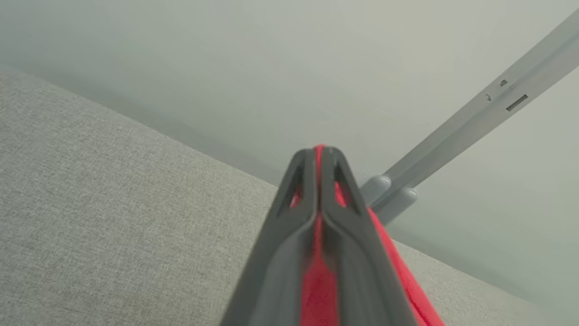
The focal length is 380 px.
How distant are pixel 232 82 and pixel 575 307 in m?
0.914

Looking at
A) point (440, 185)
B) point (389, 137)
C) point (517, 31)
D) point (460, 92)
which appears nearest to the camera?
point (517, 31)

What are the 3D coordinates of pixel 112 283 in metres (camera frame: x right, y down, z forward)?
(-0.110, 0.075, 0.243)

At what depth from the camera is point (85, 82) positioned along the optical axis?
1.945 ft

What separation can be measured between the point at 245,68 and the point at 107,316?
0.393 metres

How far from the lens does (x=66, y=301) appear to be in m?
0.223

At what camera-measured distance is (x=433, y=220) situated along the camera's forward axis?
0.733 m

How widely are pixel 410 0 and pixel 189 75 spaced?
32.9 centimetres

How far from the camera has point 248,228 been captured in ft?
1.097

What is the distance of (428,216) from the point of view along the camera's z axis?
0.729 metres

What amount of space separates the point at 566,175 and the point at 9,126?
29.71 inches

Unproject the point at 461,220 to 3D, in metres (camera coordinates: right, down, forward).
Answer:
(0.333, 0.110, 0.721)

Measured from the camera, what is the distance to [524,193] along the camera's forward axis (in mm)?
653

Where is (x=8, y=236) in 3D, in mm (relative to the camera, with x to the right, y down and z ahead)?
(-166, 44, 228)

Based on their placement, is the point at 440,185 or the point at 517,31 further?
the point at 440,185

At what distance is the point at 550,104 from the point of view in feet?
1.749

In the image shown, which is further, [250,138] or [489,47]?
[250,138]

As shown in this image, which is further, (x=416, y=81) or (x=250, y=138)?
(x=250, y=138)

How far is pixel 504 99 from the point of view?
53.5 cm

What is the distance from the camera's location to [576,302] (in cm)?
82.9

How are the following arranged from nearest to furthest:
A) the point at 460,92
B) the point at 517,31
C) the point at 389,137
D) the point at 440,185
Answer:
the point at 517,31
the point at 460,92
the point at 389,137
the point at 440,185

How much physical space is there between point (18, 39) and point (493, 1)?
2.179ft

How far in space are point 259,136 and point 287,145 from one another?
50 mm
